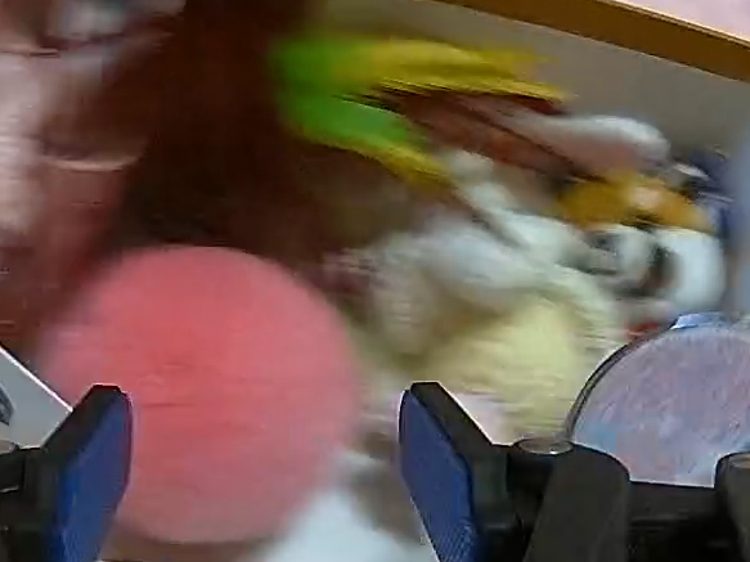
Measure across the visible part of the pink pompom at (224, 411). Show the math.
Physical size ≈ 8.1 cm
Edge pixels: (138, 251), (285, 523)
Size in the image = √((285 − 138)² + (523 − 251)²) = 309 px
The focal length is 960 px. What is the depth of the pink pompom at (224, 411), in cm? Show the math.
Depth = focal length × physical size / size in the image = 960 × 8.1 / 309 = 25.2 cm
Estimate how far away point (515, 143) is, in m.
0.284
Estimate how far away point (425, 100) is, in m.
0.275
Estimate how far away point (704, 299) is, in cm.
30.7
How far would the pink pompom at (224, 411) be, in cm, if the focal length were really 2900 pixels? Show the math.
Depth = focal length × physical size / size in the image = 2900 × 8.1 / 309 = 76.0 cm
